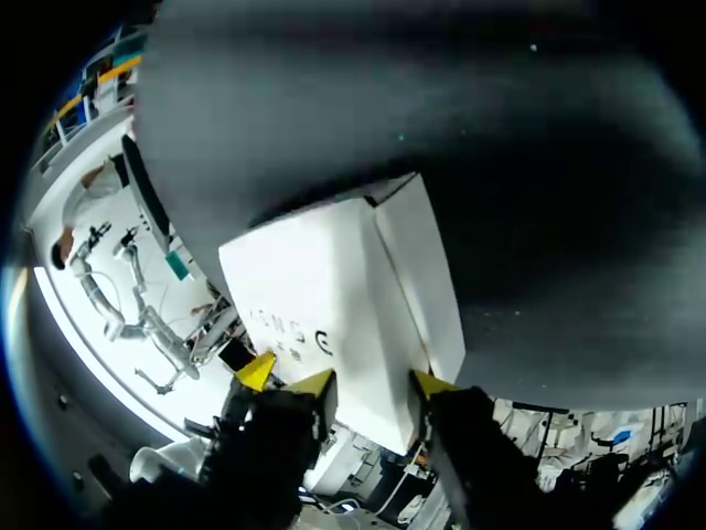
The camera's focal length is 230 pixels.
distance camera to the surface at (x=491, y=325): 13.4 centimetres
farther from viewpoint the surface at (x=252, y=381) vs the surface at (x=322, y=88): the surface at (x=252, y=381)
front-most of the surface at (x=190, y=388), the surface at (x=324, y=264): the surface at (x=324, y=264)
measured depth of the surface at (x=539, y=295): 10.0 centimetres
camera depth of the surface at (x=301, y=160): 12.3 centimetres
